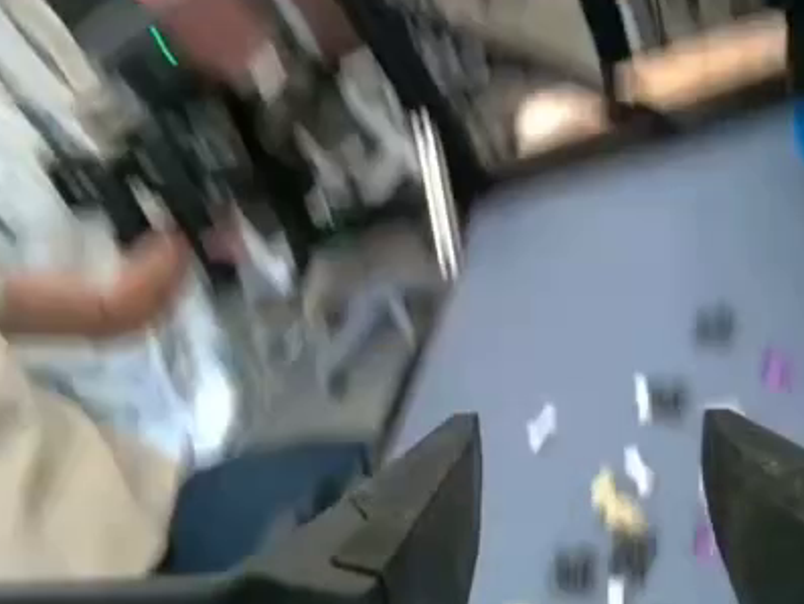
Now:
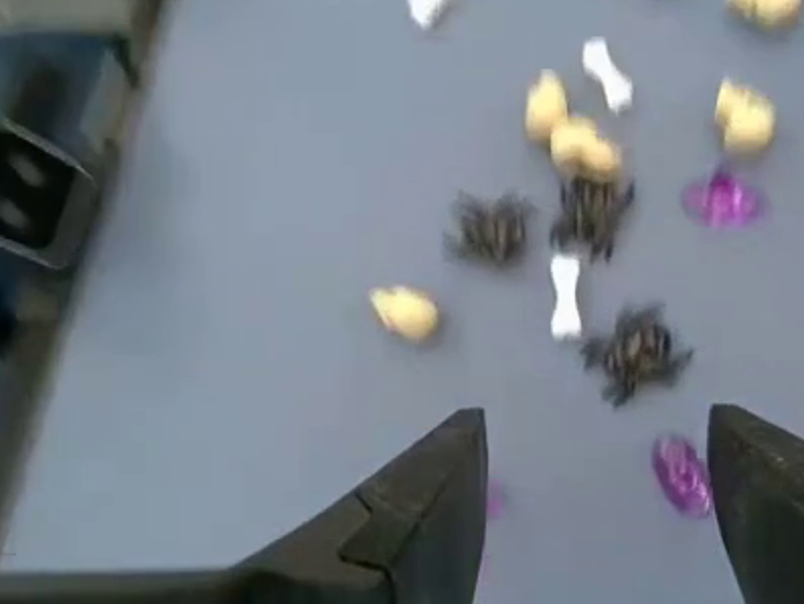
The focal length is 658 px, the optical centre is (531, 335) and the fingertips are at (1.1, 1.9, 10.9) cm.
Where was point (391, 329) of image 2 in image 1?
out of view
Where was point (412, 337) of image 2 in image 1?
out of view
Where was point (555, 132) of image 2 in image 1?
[608, 505]
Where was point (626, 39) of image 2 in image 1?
[649, 448]
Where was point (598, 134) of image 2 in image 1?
[634, 506]
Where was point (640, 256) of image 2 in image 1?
[661, 582]
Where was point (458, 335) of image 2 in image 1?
out of view
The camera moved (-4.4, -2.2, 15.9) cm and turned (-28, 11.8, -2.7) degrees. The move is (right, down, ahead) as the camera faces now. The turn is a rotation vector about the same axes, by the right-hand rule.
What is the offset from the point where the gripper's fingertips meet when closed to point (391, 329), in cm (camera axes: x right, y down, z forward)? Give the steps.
Same point in image 1: out of view, so can't triangulate
Estimated depth ≈ 22.5 cm
Right of the camera = (x − centre x) × depth ÷ focal length = (391 − 531) × 22.5 ÷ 658 = -4.8 cm
Down from the camera = (y − centre y) × depth ÷ focal length = (329 − 335) × 22.5 ÷ 658 = -0.2 cm
Offset = (right, down, depth) − fingertips = (-4.8, -0.2, 22.5) − (1.1, 1.9, 10.9) = (-5.9, -2.1, 11.6) cm
Would closing now pinch that exact spot? no
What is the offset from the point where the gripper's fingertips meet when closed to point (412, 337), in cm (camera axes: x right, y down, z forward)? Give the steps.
Same point in image 1: out of view, so can't triangulate
Estimated depth ≈ 21.5 cm
Right of the camera = (x − centre x) × depth ÷ focal length = (412 − 531) × 21.5 ÷ 658 = -3.9 cm
Down from the camera = (y − centre y) × depth ÷ focal length = (337 − 335) × 21.5 ÷ 658 = 0.1 cm
Offset = (right, down, depth) − fingertips = (-3.9, 0.1, 21.5) − (1.1, 1.9, 10.9) = (-5.0, -1.8, 10.6) cm
Would closing now pinch that exact spot? no
